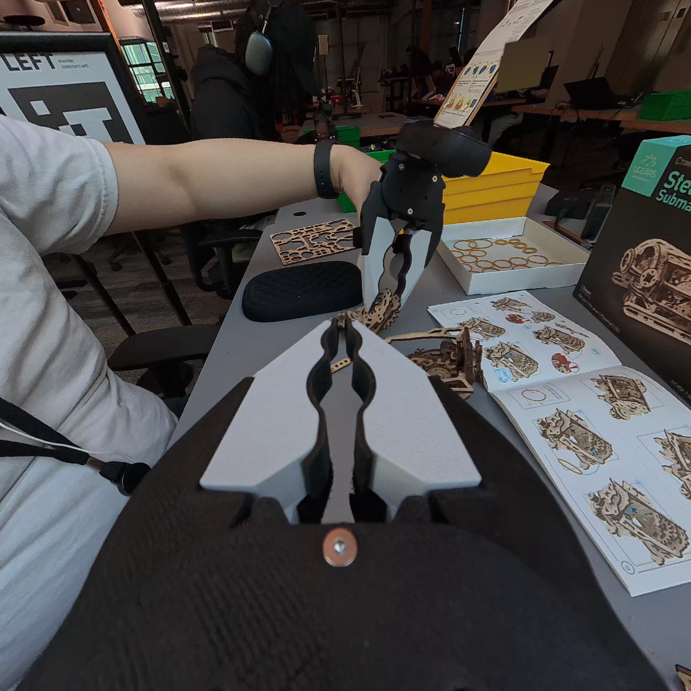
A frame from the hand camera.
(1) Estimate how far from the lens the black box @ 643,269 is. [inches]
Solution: 11.1 inches
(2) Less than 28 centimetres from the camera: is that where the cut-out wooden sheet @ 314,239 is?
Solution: no
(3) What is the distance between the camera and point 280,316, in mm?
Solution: 394 millimetres
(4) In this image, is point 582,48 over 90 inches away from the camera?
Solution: yes
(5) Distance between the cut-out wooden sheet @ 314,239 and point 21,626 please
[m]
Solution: 0.612 metres
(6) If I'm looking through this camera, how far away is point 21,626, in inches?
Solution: 9.1 inches
